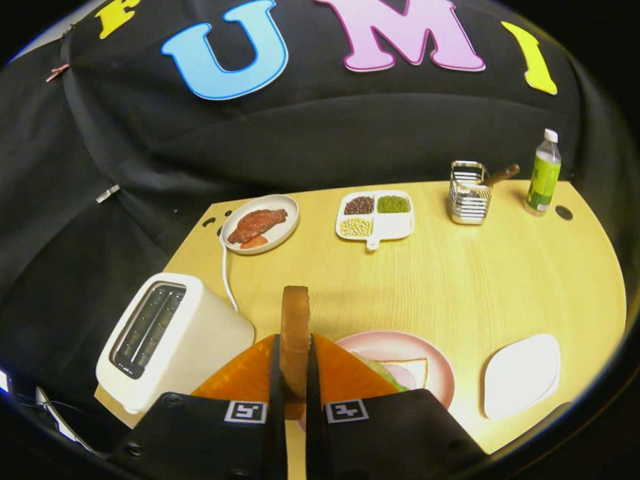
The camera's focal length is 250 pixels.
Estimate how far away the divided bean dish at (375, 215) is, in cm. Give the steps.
Actual size ~ 16.1 cm
Edge pixels: (336, 223), (415, 218)
Apparent size = sqrt((415 - 336)**2 + (223 - 218)**2) = 79 px
Depth = focal length * actual size / apparent size = 250 * 16.1 / 79 = 50.9 cm
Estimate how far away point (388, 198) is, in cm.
51.4
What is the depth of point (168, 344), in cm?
20.2
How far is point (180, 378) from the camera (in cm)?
19.4
